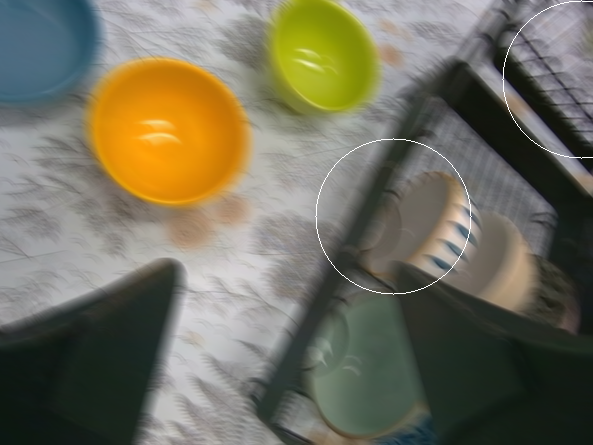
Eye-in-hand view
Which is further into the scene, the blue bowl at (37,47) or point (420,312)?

the blue bowl at (37,47)

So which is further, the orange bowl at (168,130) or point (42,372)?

the orange bowl at (168,130)

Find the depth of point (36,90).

around 0.275 m

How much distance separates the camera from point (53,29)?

around 0.283 m

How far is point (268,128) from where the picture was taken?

around 0.358 m

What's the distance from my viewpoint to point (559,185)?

around 0.463 m

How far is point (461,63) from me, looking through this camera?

around 0.369 m

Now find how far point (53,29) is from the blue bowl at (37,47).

around 0.020 m

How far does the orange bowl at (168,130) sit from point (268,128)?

around 0.103 m

